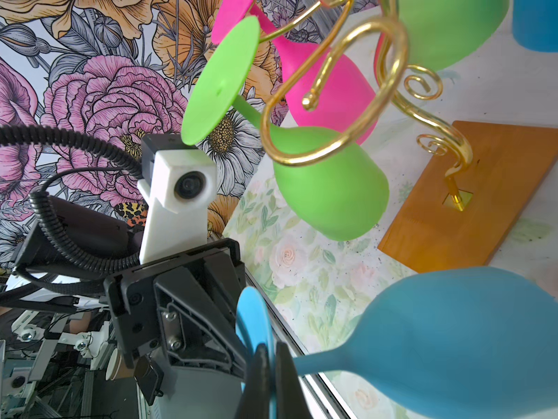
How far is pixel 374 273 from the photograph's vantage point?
1.249 ft

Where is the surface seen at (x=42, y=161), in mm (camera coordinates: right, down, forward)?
(-531, -102, 517)

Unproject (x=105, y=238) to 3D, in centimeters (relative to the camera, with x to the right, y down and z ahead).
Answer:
(-14.7, 2.3, 19.3)

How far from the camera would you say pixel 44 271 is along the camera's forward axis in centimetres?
16.8

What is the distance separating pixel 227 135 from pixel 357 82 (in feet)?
1.788

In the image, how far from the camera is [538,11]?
6.83 inches

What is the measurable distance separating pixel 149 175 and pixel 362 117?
0.125 meters

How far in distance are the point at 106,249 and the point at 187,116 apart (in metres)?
0.127

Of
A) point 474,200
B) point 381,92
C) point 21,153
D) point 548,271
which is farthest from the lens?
point 21,153

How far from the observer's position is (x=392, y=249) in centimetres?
35.6

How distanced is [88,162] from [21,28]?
0.244 m

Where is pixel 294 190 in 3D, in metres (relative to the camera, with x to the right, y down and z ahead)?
(0.012, -0.013, 0.187)

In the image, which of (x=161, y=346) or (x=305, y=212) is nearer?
(x=161, y=346)

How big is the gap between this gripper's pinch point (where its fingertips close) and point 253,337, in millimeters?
18

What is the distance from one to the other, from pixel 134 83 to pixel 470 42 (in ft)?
2.073

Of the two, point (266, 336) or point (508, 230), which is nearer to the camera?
point (266, 336)

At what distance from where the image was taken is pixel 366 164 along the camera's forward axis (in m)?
0.200

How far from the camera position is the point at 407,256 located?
1.110 feet

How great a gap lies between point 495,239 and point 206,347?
13.19 inches

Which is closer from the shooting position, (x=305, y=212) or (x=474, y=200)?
(x=305, y=212)

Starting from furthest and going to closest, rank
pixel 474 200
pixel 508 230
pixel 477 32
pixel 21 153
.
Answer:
pixel 21 153 > pixel 474 200 > pixel 508 230 > pixel 477 32

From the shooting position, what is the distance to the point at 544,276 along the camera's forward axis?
0.260 metres

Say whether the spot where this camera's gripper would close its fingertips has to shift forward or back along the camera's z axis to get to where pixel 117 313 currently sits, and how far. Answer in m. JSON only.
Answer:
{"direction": "forward", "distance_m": 0.044}

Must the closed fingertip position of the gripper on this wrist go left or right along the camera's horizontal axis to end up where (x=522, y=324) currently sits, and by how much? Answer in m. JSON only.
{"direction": "right", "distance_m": 0.125}

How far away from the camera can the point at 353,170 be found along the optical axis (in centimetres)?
18.8

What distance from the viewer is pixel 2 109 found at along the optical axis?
1.517 feet

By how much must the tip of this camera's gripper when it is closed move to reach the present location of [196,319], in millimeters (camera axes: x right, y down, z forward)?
(-44, 5, 40)
